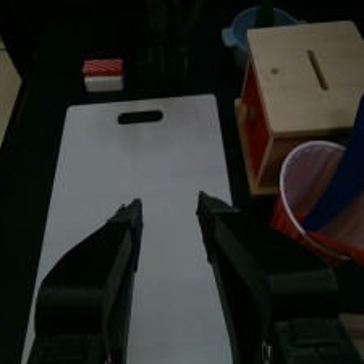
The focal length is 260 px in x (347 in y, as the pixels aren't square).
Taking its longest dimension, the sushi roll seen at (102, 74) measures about 7.4 cm.
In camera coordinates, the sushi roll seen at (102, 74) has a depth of 47.5 cm.
